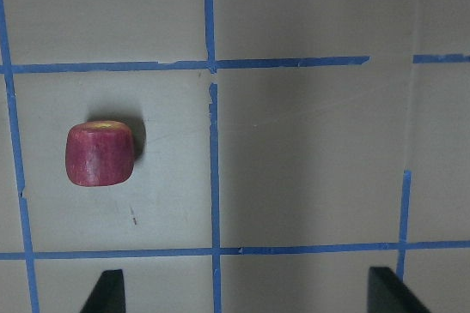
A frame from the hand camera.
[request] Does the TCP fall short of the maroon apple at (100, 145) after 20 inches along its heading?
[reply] no
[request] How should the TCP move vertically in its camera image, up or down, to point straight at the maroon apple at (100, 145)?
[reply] up
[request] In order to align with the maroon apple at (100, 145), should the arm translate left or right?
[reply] left
